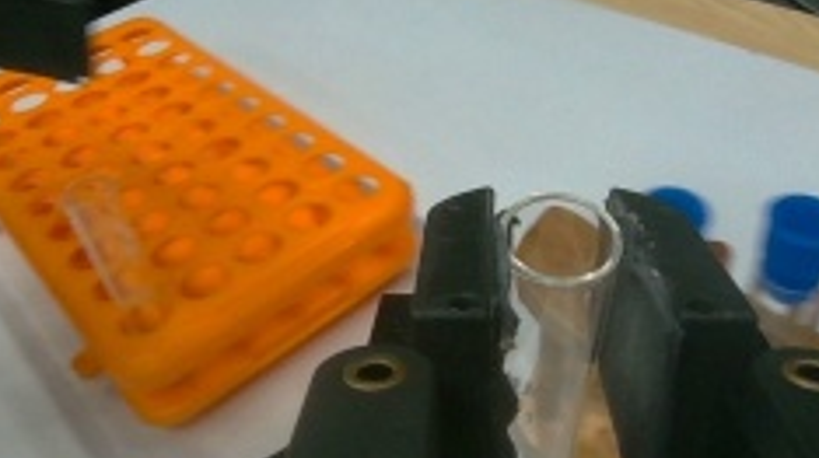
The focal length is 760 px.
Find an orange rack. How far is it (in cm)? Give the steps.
Pixel: (190, 232)
Edge pixels: (43, 278), (285, 105)
Size in pixels = sqrt((285 - 43)**2 + (278 - 105)**2) = 297 px
Actual size ~ 12.2 cm
Distance from the camera = focal length * actual size / size in pixels = 760 * 12.2 / 297 = 31.2 cm
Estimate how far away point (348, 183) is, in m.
0.303
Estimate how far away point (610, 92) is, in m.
0.418
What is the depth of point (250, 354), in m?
0.274
